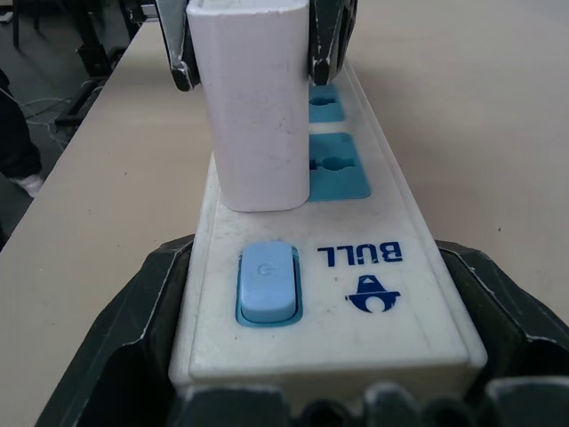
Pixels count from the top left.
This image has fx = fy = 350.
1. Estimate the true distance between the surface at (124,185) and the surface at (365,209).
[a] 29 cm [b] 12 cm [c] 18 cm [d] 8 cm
[b]
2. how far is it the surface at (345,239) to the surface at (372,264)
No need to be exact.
1 cm.
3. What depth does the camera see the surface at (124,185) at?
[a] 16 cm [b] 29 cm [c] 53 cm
[a]
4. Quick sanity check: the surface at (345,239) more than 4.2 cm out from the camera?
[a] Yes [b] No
[a]
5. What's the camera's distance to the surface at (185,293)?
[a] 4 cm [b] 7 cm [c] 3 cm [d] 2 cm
[b]
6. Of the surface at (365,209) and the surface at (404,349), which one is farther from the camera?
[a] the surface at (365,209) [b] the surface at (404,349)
[a]
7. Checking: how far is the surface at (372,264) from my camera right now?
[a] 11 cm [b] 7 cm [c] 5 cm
[b]
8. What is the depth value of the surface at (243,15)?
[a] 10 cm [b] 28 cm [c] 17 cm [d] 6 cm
[d]
